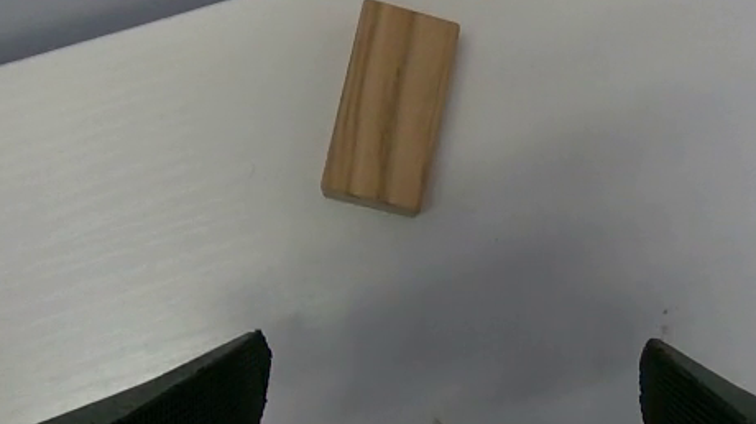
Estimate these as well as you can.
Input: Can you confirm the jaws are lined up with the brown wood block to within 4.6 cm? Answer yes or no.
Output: Yes
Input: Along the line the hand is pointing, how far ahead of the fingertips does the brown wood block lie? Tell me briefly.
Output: Around 8.2 cm to go.
